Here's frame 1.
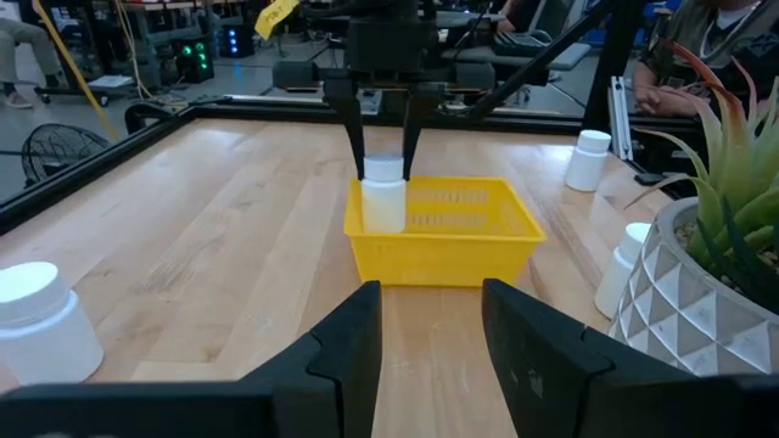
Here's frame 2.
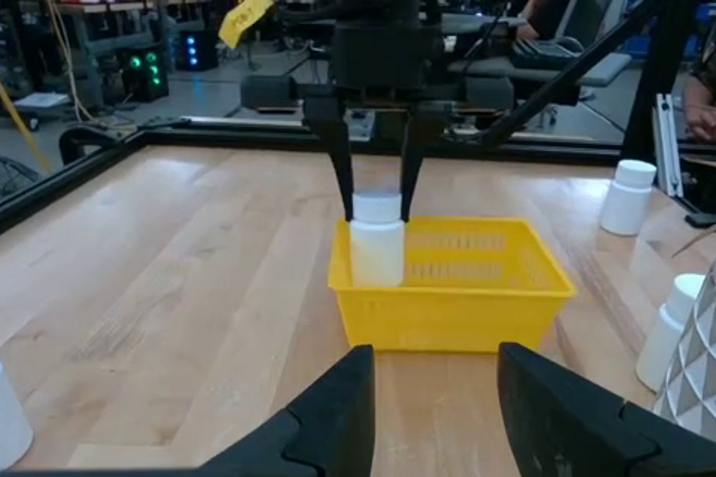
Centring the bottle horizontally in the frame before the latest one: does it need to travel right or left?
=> left
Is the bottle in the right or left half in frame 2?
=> right
